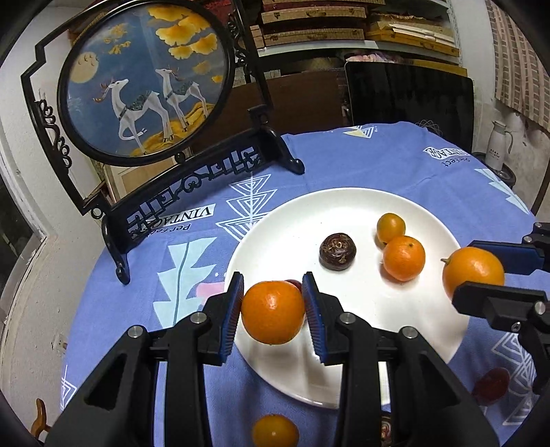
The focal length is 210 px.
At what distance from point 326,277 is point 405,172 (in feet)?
0.859

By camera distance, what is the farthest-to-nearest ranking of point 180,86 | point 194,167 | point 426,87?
point 426,87
point 194,167
point 180,86

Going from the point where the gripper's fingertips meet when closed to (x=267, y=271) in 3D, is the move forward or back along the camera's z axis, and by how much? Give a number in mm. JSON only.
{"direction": "forward", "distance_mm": 102}

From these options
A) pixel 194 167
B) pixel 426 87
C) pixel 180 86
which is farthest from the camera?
pixel 426 87

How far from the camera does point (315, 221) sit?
0.896 feet

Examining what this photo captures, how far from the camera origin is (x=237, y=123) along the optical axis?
1.000 metres

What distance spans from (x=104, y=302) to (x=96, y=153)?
9.50 inches

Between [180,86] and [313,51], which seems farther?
[313,51]

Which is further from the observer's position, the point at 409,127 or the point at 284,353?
the point at 409,127

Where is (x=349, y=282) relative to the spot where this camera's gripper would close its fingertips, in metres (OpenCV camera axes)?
(0.081, 0.024, 0.073)

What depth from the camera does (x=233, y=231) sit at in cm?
30.8

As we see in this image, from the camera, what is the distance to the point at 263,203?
13.66 inches

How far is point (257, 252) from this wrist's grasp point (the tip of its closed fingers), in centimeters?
11.2

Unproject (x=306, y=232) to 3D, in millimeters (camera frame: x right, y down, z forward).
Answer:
(43, 8, 266)

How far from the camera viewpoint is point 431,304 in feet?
0.510

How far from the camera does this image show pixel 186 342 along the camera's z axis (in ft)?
0.207

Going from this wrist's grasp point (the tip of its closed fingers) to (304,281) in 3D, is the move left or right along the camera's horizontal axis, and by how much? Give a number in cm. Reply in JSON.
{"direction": "right", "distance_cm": 1.8}

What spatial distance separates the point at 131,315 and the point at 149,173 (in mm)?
1066

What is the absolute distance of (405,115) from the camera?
0.860 metres

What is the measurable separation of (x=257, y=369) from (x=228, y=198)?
305 mm

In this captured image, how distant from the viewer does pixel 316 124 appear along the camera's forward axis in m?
1.006

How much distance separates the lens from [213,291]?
0.779 feet

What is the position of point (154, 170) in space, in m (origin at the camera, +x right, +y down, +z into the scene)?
(-0.676, -0.322, 1.052)

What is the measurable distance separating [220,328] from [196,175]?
0.332m

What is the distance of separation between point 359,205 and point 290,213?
0.306 feet

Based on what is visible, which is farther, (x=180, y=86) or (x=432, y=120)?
(x=432, y=120)

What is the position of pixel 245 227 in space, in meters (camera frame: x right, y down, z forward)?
(-0.038, 0.002, 0.309)
